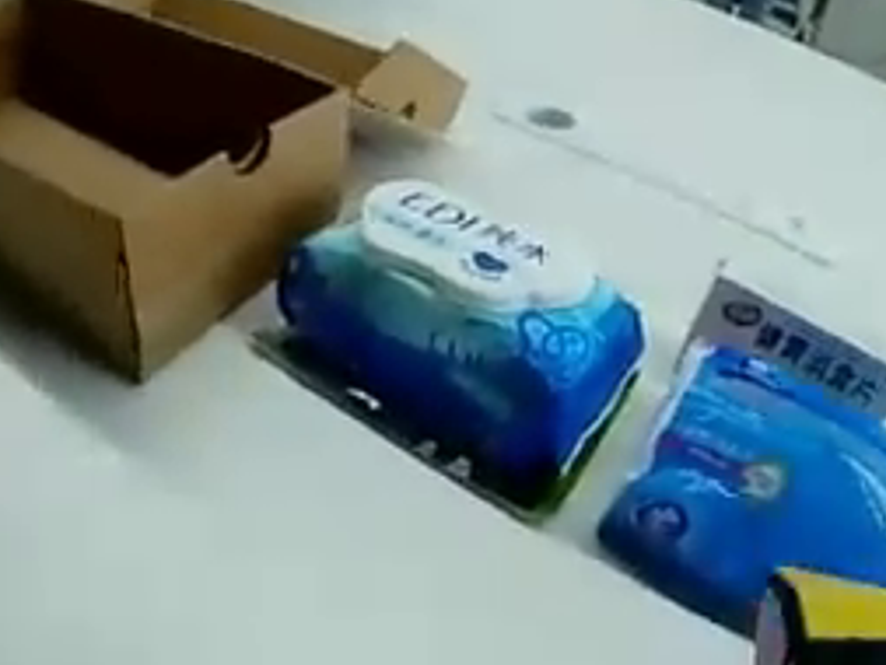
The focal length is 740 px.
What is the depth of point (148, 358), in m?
0.310
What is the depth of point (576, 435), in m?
0.274
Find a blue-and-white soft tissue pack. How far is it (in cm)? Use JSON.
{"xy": [464, 316], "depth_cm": 28.3}
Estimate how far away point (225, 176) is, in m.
0.307
